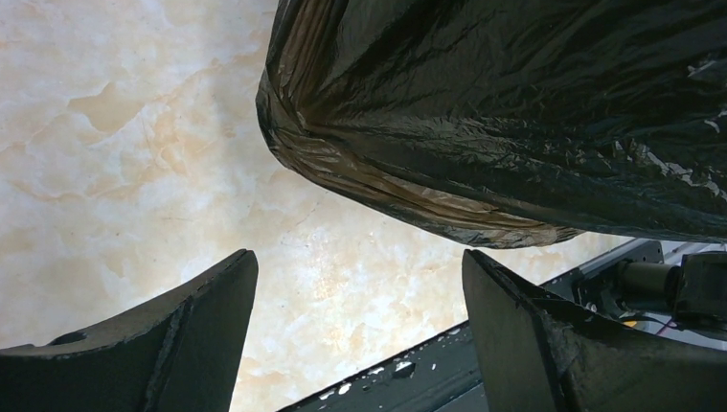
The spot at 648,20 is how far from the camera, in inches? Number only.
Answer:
3.5
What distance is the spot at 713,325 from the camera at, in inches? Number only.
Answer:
16.8
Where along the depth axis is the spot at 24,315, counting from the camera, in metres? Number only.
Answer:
0.243
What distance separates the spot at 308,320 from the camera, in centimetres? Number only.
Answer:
33.4
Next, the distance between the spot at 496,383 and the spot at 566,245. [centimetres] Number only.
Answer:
44.2
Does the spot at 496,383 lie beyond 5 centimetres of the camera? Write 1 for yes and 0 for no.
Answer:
1
